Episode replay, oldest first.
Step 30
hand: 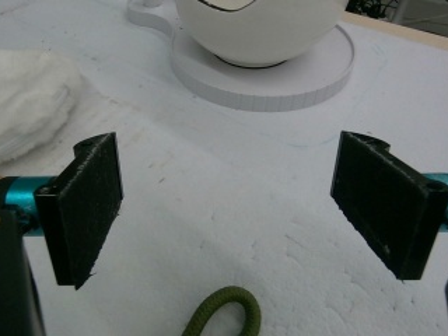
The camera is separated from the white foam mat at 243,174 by 20.0 cm.
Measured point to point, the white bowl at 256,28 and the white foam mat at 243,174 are 9.8 cm apart.
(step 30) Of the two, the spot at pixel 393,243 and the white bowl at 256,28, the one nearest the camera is the spot at pixel 393,243.
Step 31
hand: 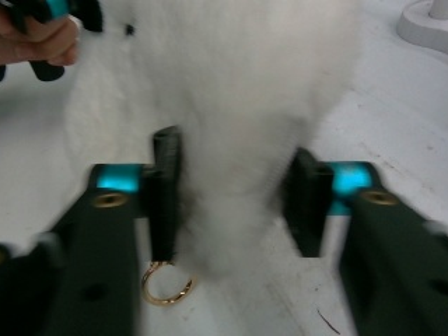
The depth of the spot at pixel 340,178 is 8.9 cm.
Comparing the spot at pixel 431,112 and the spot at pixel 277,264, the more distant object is the spot at pixel 431,112.
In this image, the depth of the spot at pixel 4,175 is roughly 23.4 cm.
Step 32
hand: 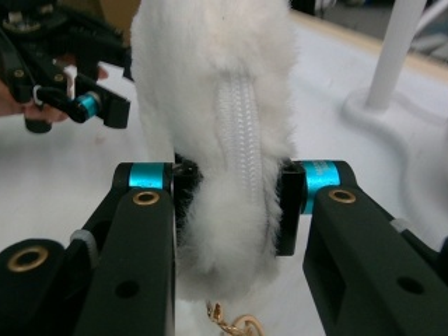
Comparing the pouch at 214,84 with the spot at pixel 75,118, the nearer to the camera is the pouch at 214,84.
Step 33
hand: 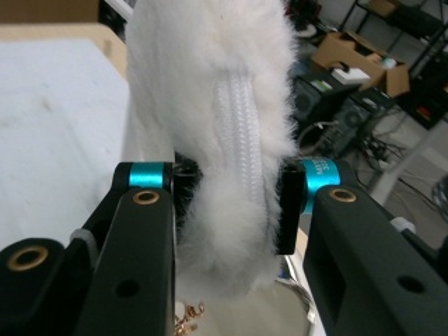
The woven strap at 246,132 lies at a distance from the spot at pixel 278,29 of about 3.5 cm.
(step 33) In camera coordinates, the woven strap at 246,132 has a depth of 9.5 cm.
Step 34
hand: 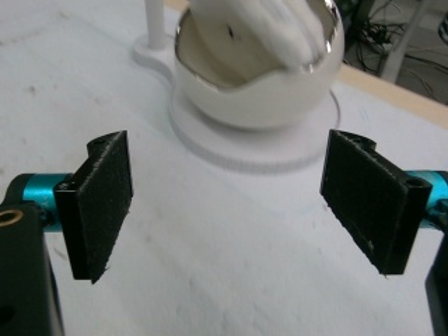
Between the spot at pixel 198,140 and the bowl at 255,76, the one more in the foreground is the bowl at 255,76.
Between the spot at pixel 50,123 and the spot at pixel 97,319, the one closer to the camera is the spot at pixel 97,319.
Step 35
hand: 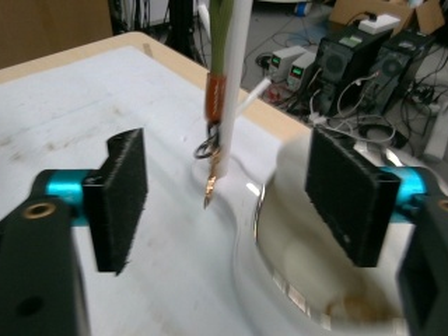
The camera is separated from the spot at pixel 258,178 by 32.8 cm.
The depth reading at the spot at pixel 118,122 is 39.5 cm.
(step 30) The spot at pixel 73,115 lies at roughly 23.3 cm from the camera.
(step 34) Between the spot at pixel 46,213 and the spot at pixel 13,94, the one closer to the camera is the spot at pixel 46,213.
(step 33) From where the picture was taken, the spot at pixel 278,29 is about 9.9 cm away.
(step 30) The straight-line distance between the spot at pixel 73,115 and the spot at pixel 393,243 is 23.1 cm.
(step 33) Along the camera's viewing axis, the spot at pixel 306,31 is 280.2 cm out.
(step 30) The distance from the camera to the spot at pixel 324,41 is 28.9 cm.
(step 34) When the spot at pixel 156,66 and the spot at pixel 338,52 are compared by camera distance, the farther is the spot at pixel 156,66.
